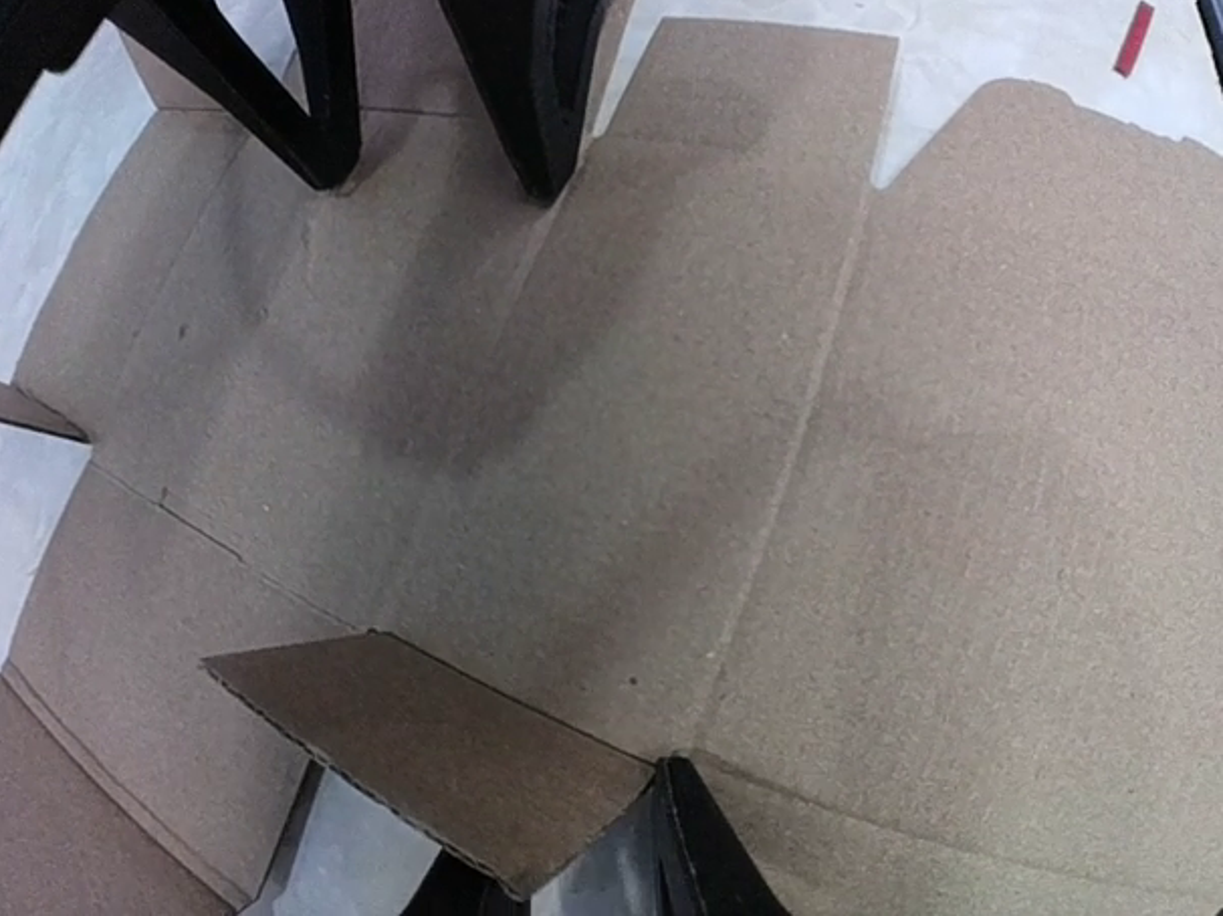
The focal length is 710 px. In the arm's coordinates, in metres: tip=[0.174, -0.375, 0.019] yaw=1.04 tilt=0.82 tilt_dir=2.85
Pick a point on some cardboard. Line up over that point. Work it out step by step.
Cardboard: pixel (511, 789)
Where the gripper would land: (588, 785)
Gap right in the image ≈ -0.005 m
Gap up in the image ≈ 0.001 m
Image right, in the arm's axes = (cos(yaw), sin(yaw)) = (cos(1.04), sin(1.04)) = (0.506, 0.862)
Image up, in the arm's axes = (-sin(yaw), cos(yaw)) = (-0.862, 0.506)
Move = gap right × image right + gap up × image up = -0.005 × (0.506, 0.862) + 0.001 × (-0.862, 0.506) = (-0.003, -0.004) m
New position = tip + move = (0.174, -0.375) + (-0.003, -0.004) = (0.171, -0.379) m
Length of the move = √((-0.003)² + (-0.004)²) = 0.005 m
Lined up before moving (within 0.02 m)? 0.005 < 0.02, so yes
